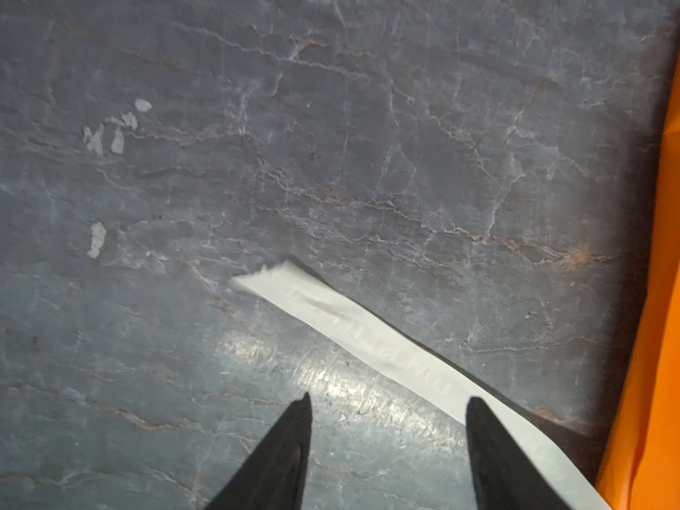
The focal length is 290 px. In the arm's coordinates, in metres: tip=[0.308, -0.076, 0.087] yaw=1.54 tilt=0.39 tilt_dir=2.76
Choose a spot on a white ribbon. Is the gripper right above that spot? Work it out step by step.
White ribbon: at (356, 333)
Going straight down, the gripper lands at: (359, 331)
Offset right in the image ≈ -0.002 m
Offset up in the image ≈ -0.001 m
Image right, in the arm's axes = (cos(yaw), sin(yaw)) = (cos(1.54), sin(1.54)) = (0.031, 1.000)
Image up, in the arm's axes = (-sin(yaw), cos(yaw)) = (-1.000, 0.031)
Move = offset right × image right + offset up × image up = -0.002 × (0.031, 1.000) + (-0.001) × (-1.000, 0.031) = (0.001, -0.002) m
Target = tip + move = (0.308, -0.076) + (0.001, -0.002) = (0.309, -0.078) m
Distance to move = √(0.001² + (-0.002)²) = 0.002 m
Lined up (within 0.02 m)? 0.002 < 0.02, so yes
